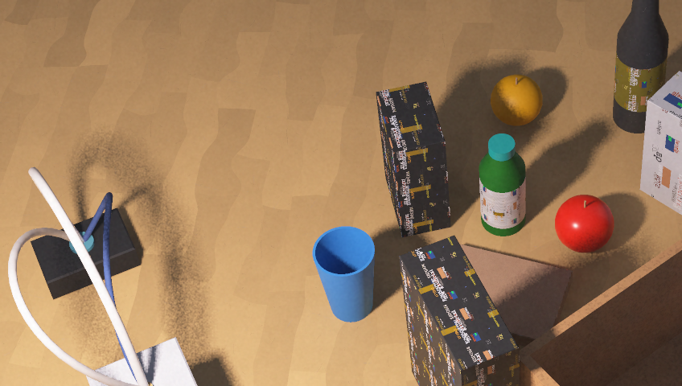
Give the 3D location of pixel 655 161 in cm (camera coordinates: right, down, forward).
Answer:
(36.5, -3.7, 183.2)

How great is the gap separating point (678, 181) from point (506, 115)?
23.5 centimetres

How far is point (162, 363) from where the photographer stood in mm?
1651

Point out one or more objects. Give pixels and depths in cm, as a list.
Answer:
- cup (346, 259): 180.3 cm

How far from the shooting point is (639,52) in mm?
1840

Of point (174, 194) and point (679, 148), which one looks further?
point (174, 194)

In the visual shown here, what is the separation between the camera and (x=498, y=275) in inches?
71.24

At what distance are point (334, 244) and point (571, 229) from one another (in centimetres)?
27.1

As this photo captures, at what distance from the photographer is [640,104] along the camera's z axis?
190.7cm

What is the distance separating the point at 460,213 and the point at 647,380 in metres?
0.31

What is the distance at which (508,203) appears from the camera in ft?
5.98

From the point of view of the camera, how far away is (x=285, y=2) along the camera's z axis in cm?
215.3

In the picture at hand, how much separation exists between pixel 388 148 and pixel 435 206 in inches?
3.84

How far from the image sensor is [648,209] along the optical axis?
1.87 meters

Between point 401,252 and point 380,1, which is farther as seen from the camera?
point 380,1

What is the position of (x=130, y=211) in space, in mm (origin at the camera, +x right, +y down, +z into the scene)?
(-259, 23, 1947)

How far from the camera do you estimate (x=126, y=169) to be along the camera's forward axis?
6.531ft

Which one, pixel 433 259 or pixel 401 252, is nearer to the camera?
pixel 433 259
